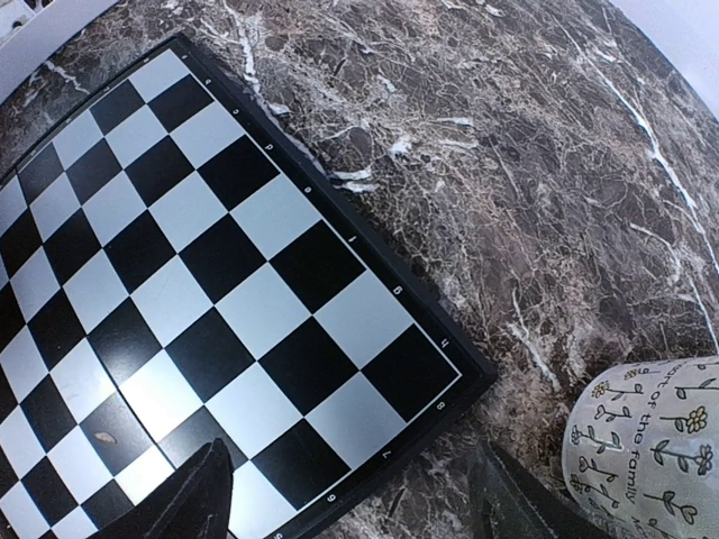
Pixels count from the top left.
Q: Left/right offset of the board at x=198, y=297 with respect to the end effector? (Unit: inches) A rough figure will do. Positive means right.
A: -3
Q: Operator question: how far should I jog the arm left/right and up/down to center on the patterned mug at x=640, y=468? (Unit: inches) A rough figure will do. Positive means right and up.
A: 4, -1
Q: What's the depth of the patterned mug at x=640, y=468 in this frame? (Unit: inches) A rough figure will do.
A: 4
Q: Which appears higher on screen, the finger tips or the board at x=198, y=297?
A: the board at x=198, y=297
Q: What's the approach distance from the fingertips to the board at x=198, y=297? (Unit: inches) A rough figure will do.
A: 3
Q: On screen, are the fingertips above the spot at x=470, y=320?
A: no
